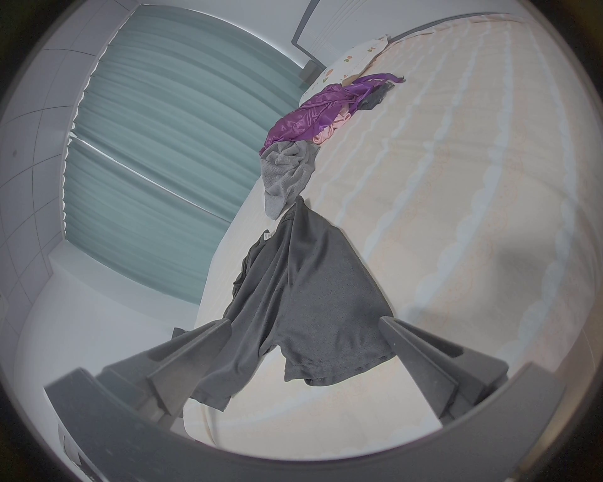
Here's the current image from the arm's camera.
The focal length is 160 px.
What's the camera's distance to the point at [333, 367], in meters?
Roughly 0.129 m.
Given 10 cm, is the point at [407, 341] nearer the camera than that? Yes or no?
yes
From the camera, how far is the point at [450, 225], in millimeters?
I'd estimate 105 mm.
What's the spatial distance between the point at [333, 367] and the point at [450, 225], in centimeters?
That's roughly 16.3 cm.
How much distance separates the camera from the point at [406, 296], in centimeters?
That's 11.5 cm.
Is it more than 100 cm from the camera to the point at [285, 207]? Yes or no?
no
